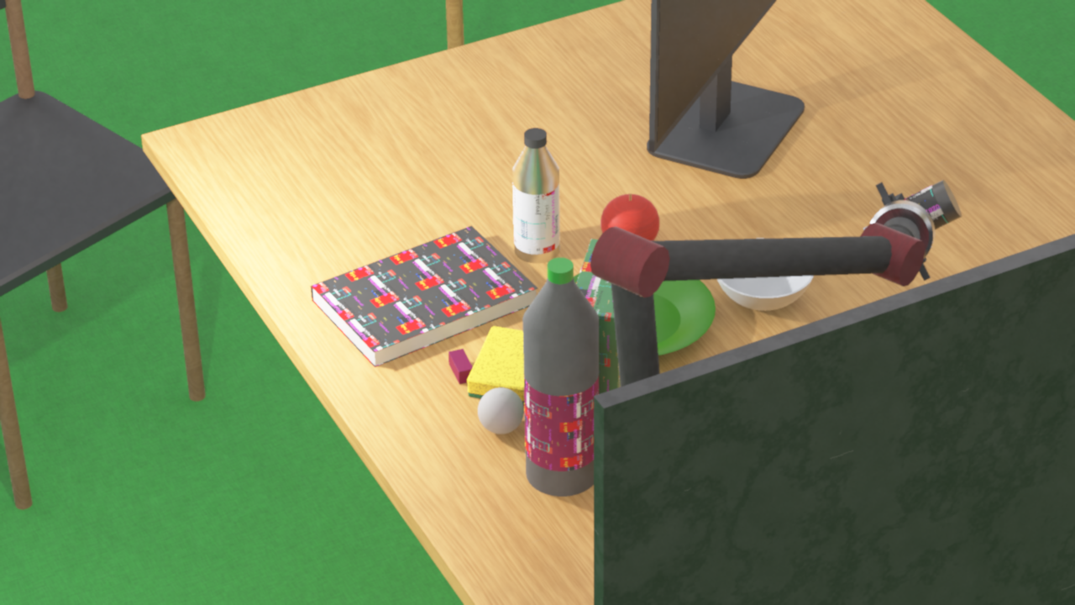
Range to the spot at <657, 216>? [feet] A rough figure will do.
11
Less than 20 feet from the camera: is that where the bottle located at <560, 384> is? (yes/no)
Yes.
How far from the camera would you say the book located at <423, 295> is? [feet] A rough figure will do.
11
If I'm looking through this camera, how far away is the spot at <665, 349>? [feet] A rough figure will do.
11
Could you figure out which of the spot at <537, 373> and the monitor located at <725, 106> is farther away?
monitor located at <725, 106>
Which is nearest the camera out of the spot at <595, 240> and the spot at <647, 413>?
spot at <647, 413>
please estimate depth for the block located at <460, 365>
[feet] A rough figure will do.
11
